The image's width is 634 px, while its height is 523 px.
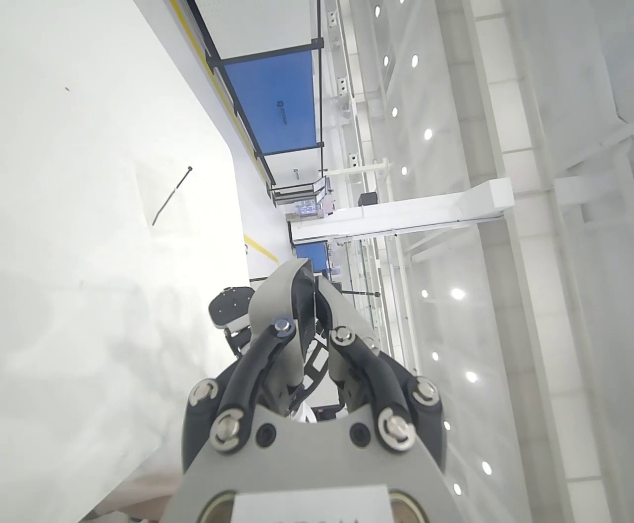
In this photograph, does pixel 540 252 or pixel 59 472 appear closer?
pixel 59 472

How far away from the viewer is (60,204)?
0.182 meters

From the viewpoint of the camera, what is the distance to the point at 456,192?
11.275 ft

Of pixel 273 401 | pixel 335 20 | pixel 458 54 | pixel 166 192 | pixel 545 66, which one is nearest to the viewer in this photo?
pixel 273 401

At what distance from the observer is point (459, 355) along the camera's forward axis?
371.2 cm

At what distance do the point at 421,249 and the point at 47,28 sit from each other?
15.526 ft

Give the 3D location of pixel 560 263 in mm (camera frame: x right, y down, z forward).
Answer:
(3040, -54, 2682)

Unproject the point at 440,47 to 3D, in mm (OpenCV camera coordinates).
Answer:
(2034, -3469, 3477)

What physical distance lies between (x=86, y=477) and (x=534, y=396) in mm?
4494

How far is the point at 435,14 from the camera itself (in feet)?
11.491

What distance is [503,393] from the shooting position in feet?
10.228

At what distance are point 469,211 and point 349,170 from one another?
7.316ft

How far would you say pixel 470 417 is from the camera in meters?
3.595

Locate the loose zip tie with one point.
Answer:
(171, 195)

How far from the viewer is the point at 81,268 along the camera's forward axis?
7.69 inches

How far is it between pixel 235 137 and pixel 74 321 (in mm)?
2278

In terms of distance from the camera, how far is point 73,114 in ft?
0.650

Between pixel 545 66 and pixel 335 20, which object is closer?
pixel 545 66
